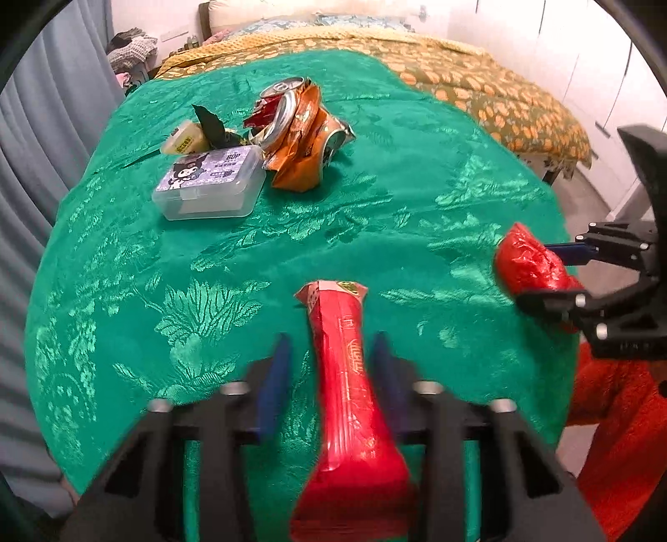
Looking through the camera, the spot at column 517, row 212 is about 193 millimeters away.
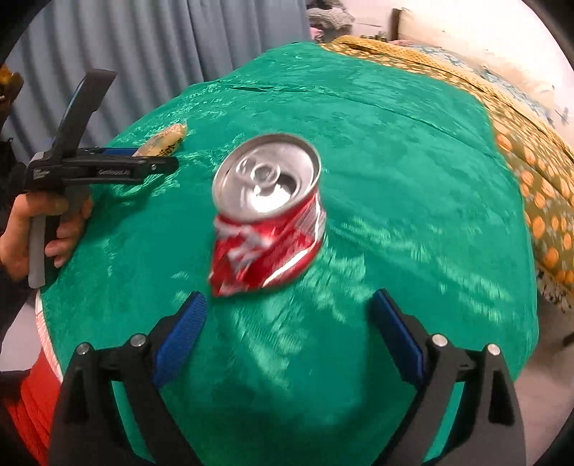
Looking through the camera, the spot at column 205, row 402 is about 83 millimeters away.
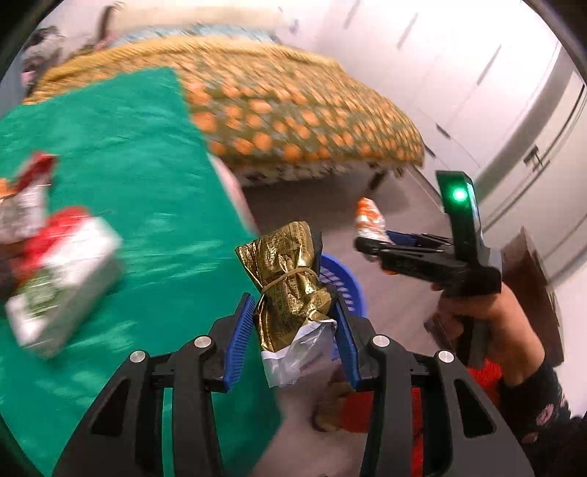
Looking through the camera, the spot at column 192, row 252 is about 189 millimeters away.
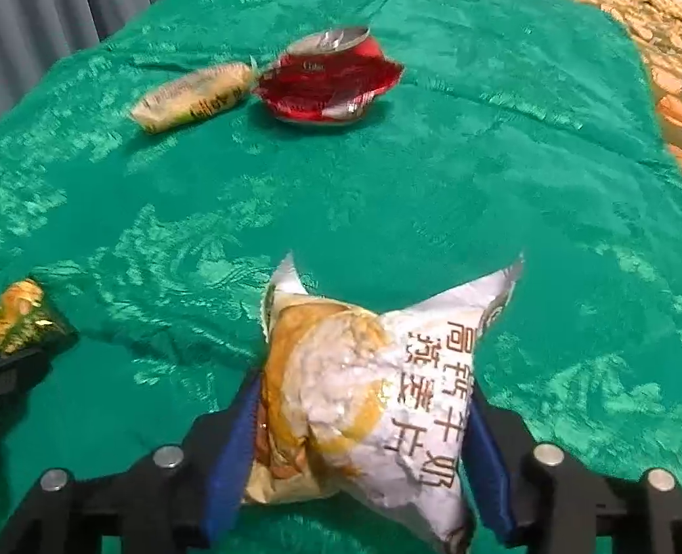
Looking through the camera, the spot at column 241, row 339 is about 161 millimeters away.
